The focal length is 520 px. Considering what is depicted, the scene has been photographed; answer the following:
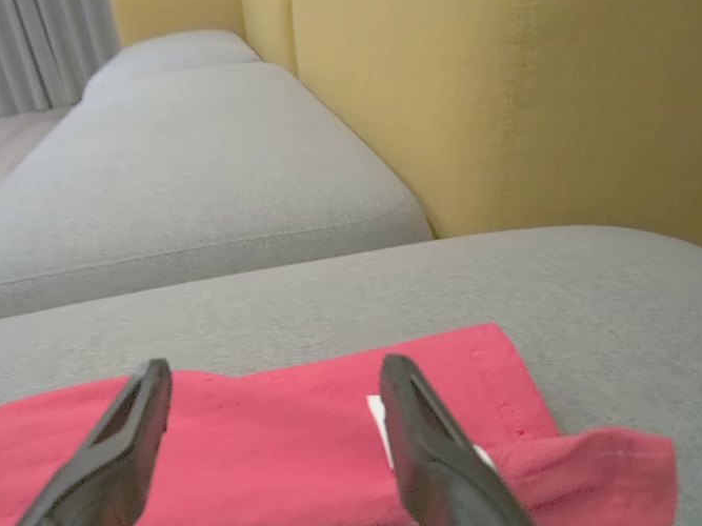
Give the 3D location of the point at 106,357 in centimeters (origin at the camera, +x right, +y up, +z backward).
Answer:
(-13.6, -5.2, -27.0)

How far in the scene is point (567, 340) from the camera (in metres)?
0.279

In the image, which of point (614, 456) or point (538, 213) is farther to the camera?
point (538, 213)

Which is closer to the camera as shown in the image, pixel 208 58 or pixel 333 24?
pixel 333 24

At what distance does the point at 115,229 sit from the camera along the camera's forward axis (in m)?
0.507

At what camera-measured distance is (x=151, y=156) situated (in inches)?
25.56

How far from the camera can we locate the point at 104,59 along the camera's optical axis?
10.249ft

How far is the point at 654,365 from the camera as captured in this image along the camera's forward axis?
0.860 feet

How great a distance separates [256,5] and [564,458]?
1993 mm

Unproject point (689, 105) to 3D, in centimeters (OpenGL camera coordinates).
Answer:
(28.9, 13.3, -51.0)

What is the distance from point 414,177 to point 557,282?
334mm

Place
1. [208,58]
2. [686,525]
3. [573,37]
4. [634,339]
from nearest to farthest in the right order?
[686,525], [634,339], [573,37], [208,58]

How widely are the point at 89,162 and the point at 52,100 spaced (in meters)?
3.035

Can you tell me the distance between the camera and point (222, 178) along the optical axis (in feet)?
1.911

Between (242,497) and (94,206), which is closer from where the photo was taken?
(242,497)

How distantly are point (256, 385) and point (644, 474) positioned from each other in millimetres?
135

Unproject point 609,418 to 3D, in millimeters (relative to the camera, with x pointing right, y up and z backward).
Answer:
(108, -66, -229)

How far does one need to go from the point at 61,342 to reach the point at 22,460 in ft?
0.427

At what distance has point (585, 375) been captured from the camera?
0.253 metres

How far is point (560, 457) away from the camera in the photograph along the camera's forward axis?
161 millimetres

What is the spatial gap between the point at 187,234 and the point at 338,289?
23.6 cm

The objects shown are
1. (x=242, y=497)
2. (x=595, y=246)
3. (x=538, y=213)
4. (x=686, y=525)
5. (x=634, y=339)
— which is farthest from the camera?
(x=538, y=213)

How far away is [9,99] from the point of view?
304.3cm
